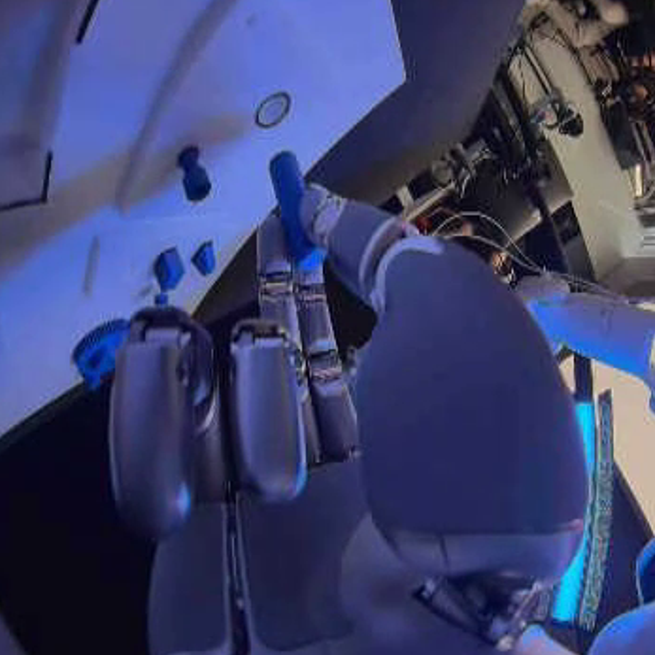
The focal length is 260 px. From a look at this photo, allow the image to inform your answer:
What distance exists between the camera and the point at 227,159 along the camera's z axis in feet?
0.45

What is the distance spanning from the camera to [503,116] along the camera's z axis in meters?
0.38

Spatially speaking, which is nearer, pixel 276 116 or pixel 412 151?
pixel 276 116

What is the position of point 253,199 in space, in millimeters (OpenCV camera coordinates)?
(-66, -88, 206)

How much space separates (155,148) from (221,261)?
181 millimetres

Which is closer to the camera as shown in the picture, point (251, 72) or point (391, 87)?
point (251, 72)

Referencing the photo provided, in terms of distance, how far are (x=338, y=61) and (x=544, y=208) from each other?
589 mm

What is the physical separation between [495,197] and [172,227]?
147.2 cm

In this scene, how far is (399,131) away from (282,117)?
0.20 meters

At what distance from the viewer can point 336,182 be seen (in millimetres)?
307

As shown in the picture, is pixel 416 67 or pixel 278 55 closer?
pixel 278 55

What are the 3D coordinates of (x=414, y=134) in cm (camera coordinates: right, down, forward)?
(12.0, -22.4, 30.9)

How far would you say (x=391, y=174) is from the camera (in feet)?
1.41

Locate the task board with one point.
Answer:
[146,85]

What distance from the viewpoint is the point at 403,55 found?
141mm

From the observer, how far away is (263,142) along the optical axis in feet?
0.48

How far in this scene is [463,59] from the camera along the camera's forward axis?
0.18m

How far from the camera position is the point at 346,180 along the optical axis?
32.3 centimetres
